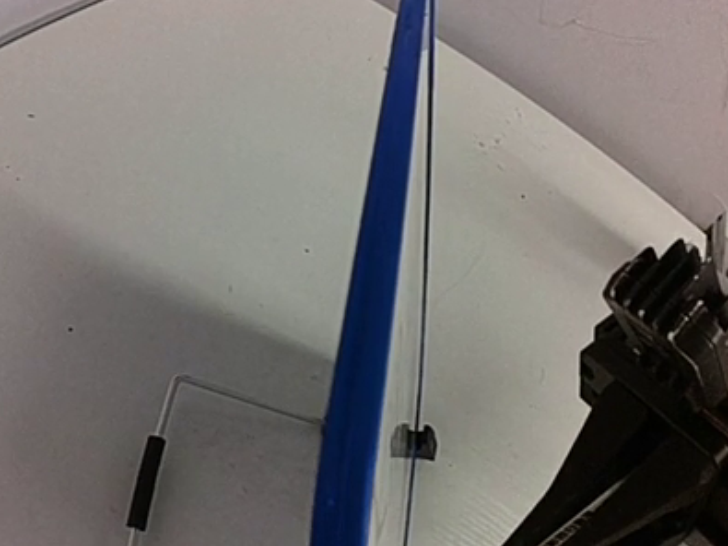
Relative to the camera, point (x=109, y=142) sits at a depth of 18.4 inches.
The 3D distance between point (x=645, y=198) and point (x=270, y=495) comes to 22.9 inches.
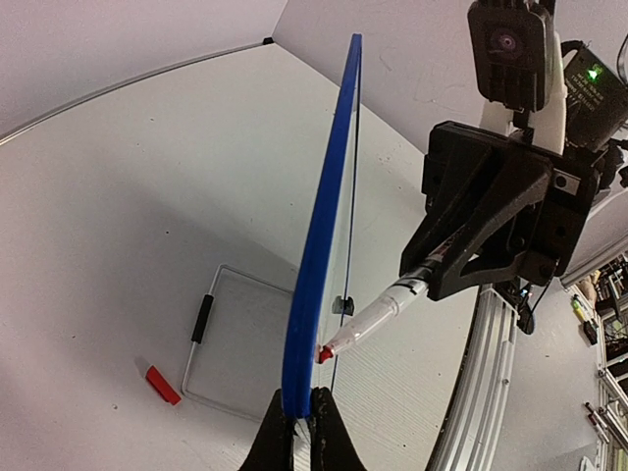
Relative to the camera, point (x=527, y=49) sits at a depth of 4.0 inches.
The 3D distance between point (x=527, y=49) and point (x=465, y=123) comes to 26.6 inches.
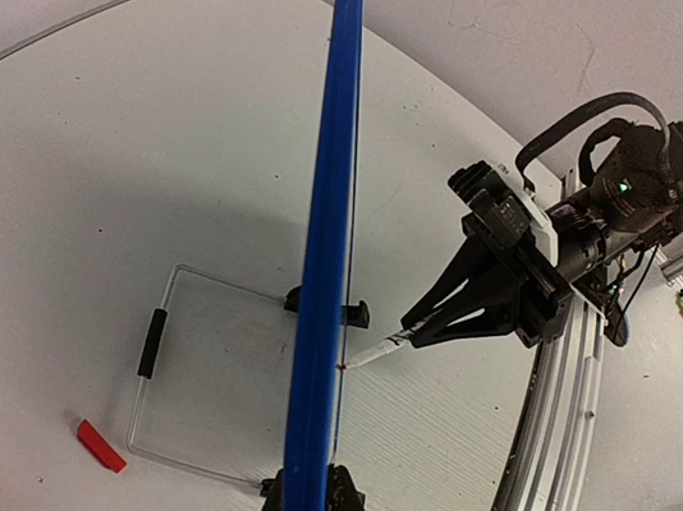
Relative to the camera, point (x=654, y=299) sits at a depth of 26.3 inches.
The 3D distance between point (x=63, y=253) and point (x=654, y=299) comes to 35.1 inches.
